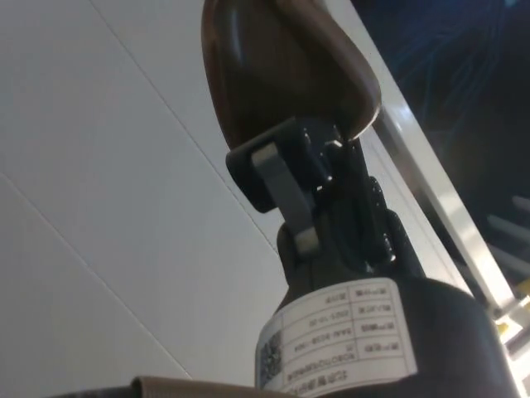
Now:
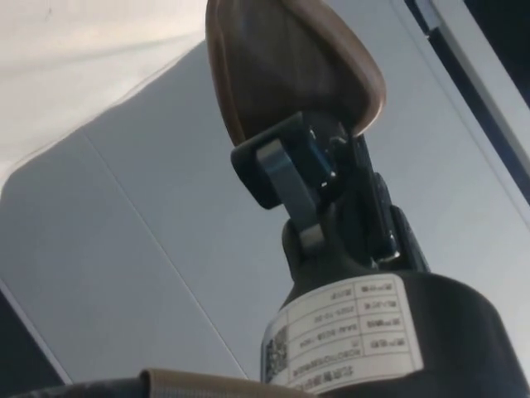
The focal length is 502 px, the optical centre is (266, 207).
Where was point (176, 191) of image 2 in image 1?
[30, 122]
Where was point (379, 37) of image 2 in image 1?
out of view
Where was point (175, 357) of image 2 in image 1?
[51, 293]
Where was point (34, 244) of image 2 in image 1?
out of view
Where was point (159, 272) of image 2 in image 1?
[22, 209]
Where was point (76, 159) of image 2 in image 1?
out of view
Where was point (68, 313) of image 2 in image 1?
out of view
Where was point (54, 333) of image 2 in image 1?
out of view
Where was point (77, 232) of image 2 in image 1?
out of view
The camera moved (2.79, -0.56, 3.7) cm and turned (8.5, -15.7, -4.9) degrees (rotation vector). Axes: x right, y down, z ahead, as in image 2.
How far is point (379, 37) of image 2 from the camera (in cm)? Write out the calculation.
Match in image 1: out of view, so can't triangulate
Depth ≈ 113.8 cm
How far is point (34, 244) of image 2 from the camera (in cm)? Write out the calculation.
Match in image 1: out of view, so can't triangulate
Depth ≈ 113.4 cm
